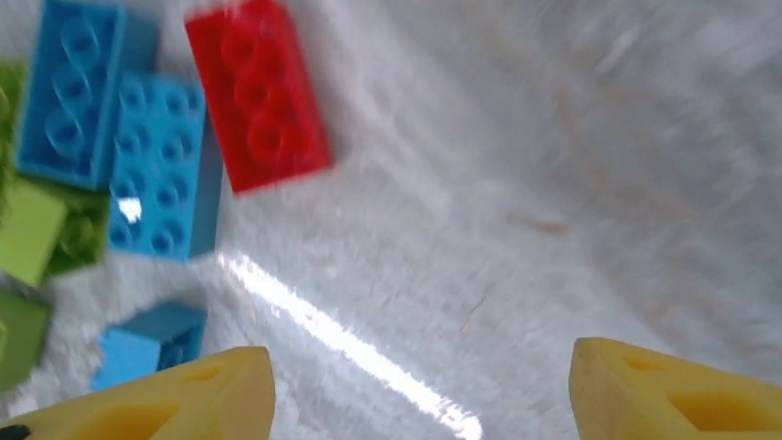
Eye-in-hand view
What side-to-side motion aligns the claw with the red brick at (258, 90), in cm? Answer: 5.5 centimeters to the left
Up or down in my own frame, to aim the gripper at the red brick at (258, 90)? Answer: up
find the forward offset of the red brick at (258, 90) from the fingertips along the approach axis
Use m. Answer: about 0.104 meters
